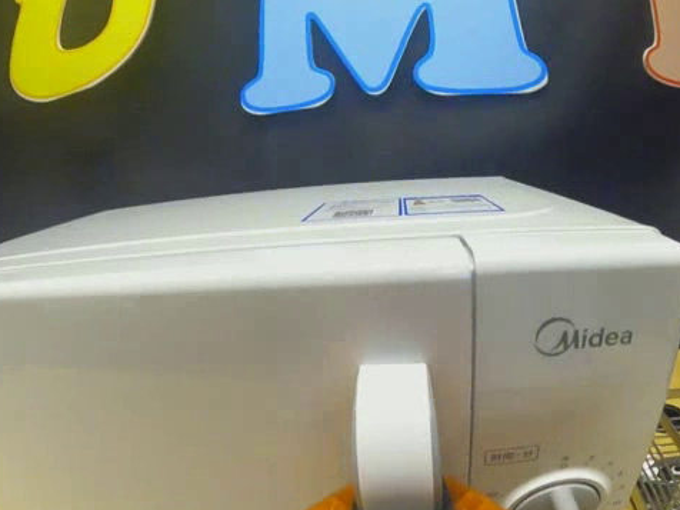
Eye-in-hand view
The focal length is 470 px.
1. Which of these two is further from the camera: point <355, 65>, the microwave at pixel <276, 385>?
point <355, 65>
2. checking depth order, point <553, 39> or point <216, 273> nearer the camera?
point <216, 273>
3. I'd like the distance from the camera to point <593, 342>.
11.5 centimetres
